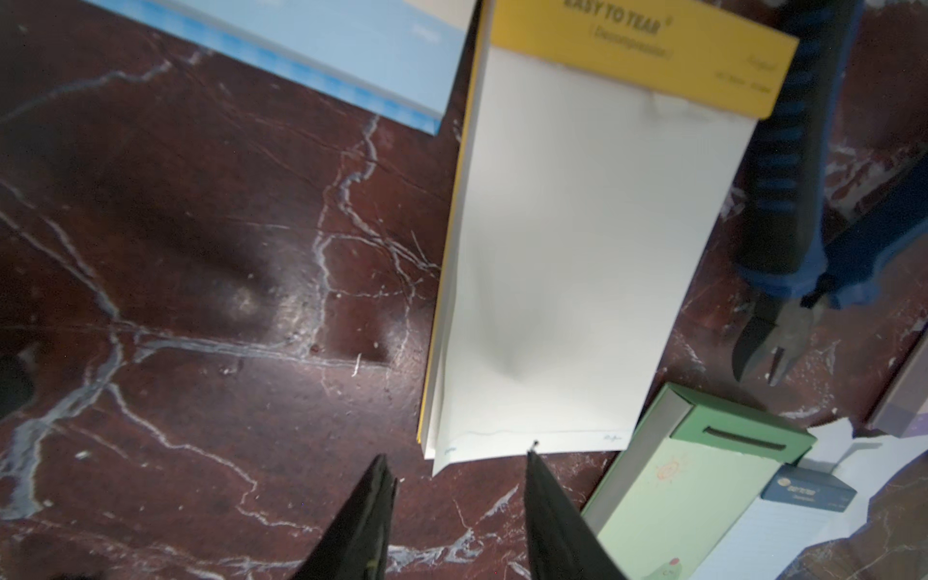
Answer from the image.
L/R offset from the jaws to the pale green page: right: 4.8 in
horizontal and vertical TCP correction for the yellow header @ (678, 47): right: 2.3 in and up: 4.0 in
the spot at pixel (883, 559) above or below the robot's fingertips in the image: below
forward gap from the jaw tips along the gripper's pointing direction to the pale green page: 1.7 in
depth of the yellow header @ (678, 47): 3.5 in
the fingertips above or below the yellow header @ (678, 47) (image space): below
